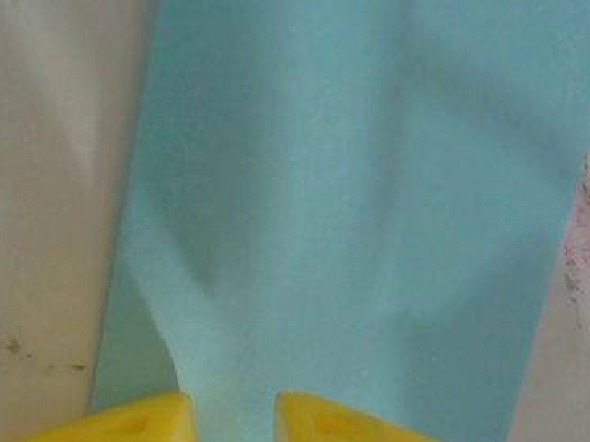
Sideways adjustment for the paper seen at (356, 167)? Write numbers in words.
Two centimetres to the right
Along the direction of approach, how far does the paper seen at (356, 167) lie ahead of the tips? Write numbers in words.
Two centimetres
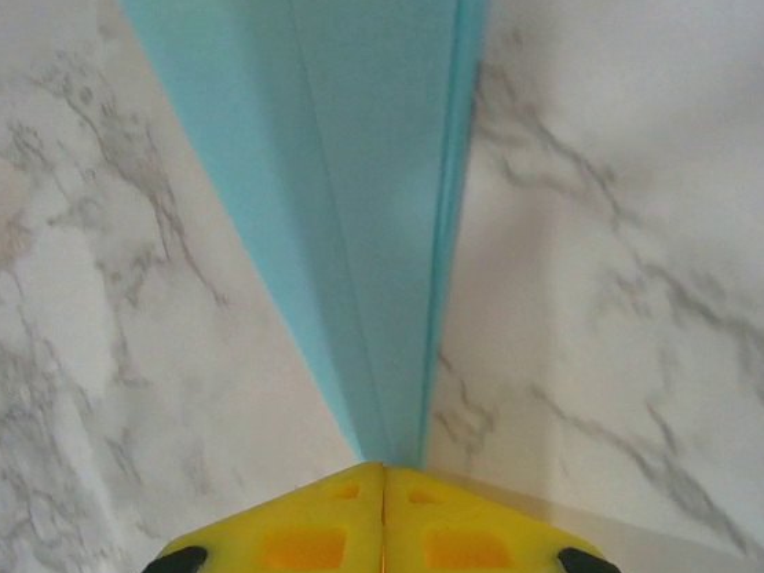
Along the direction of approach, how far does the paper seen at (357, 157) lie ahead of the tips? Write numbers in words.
Two centimetres
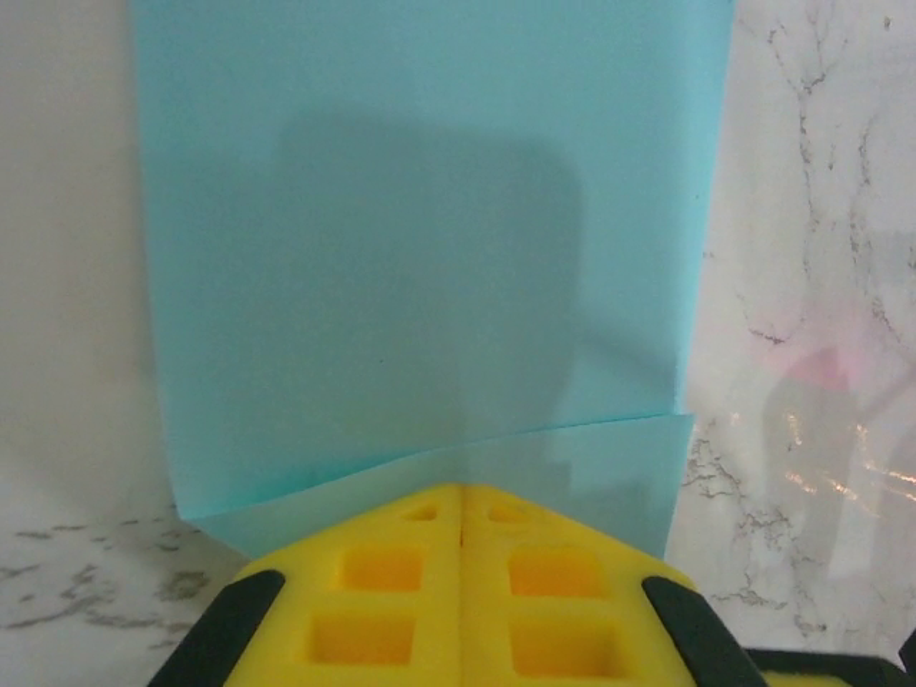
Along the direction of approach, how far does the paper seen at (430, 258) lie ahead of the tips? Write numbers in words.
One centimetre
